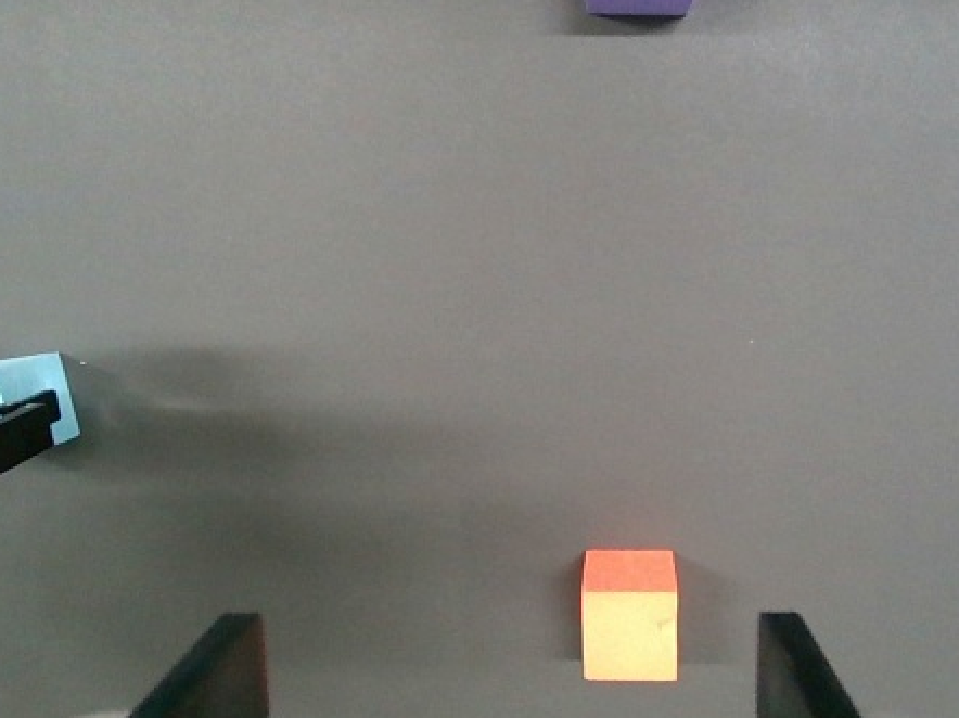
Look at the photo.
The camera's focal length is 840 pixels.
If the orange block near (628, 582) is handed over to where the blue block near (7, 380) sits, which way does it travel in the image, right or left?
Left.
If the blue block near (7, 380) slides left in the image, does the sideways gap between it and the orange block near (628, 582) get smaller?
No.
